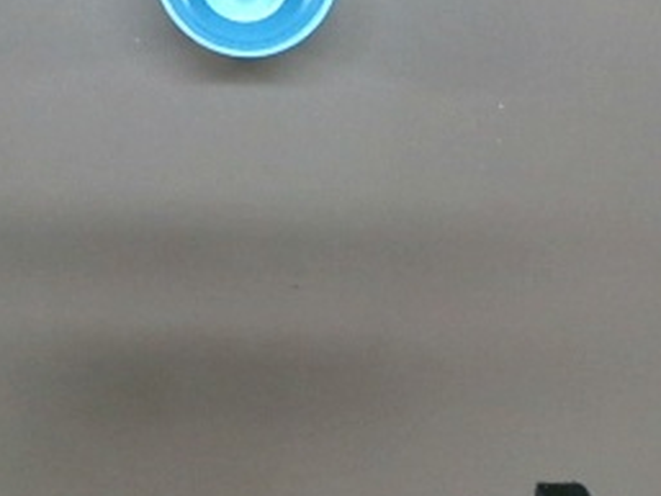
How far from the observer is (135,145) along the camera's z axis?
528 millimetres

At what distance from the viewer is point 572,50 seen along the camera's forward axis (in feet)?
1.77

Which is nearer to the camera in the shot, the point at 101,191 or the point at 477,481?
the point at 101,191

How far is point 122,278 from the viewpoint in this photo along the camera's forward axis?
544 millimetres

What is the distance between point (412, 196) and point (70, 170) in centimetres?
18.5

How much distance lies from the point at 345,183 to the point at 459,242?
0.07m

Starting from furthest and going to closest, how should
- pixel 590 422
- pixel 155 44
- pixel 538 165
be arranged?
pixel 590 422 → pixel 538 165 → pixel 155 44

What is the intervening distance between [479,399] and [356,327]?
3.28 inches

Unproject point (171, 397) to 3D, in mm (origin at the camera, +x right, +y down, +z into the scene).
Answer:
(-88, 81, 562)

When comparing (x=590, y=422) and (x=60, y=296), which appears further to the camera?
(x=590, y=422)

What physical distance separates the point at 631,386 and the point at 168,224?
0.920 ft

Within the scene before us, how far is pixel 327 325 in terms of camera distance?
562 millimetres

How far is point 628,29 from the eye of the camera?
0.54 m

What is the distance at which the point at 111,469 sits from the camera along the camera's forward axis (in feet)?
1.86

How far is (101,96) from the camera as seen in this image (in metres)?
0.52

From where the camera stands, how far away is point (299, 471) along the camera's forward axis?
1.902ft

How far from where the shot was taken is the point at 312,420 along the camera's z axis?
0.57m

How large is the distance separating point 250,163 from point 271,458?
168mm

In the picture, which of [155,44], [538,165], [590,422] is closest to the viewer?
[155,44]

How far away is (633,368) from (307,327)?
0.624 feet

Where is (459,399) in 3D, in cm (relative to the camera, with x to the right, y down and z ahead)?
(7.2, 8.5, 58.0)

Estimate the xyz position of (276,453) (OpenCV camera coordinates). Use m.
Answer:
(-0.031, 0.114, 0.576)

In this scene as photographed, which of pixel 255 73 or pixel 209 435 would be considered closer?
pixel 255 73
